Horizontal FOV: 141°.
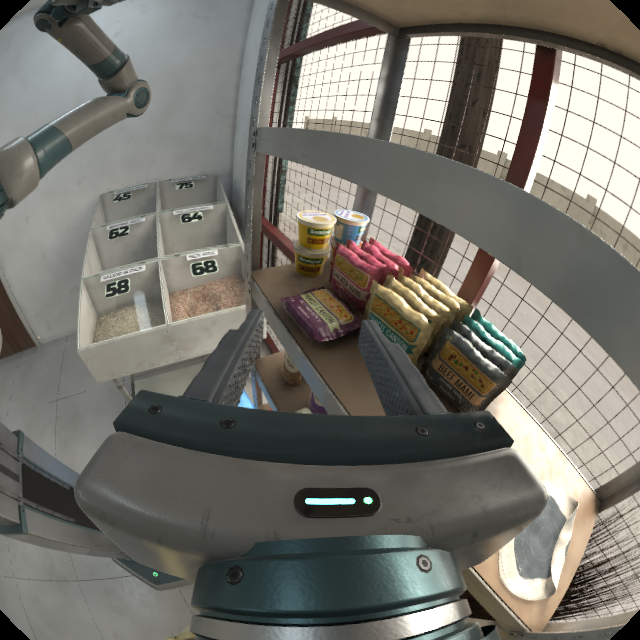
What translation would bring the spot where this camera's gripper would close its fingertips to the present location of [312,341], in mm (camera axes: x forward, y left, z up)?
(229, 6, -29)

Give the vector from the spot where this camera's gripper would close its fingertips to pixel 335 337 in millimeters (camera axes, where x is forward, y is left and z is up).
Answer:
(222, -32, -22)

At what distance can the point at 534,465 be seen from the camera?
280mm

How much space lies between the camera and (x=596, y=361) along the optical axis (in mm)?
2337

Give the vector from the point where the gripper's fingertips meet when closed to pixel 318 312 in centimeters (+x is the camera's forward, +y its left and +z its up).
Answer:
(24.4, -0.4, 2.0)

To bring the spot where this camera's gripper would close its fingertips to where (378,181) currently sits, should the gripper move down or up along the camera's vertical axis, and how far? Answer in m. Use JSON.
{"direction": "up", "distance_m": 0.120}

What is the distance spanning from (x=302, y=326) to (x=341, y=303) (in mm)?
91

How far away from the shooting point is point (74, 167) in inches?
35.69

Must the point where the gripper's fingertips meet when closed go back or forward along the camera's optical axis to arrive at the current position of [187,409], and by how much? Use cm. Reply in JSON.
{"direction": "back", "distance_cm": 13.9}

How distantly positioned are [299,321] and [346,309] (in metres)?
0.091

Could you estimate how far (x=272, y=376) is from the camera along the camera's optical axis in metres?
0.747

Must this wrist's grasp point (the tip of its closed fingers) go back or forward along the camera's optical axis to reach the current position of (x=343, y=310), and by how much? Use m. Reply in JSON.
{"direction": "forward", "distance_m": 0.258}

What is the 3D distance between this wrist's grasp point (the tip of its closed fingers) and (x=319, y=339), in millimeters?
208

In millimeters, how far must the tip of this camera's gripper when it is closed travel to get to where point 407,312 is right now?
219

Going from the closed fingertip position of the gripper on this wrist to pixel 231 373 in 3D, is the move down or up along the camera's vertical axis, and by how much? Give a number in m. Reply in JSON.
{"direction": "down", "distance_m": 0.017}

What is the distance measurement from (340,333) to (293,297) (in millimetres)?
125

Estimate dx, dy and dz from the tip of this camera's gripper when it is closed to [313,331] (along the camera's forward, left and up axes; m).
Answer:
(0.210, 0.004, -0.012)

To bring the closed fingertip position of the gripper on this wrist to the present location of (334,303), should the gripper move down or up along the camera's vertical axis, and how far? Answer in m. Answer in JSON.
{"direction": "up", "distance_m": 0.037}

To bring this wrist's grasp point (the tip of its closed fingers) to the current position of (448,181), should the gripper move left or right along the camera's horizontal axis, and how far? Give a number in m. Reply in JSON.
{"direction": "right", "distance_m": 0.089}

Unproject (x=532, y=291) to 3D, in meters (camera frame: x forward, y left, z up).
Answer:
(3.592, -3.847, 0.516)
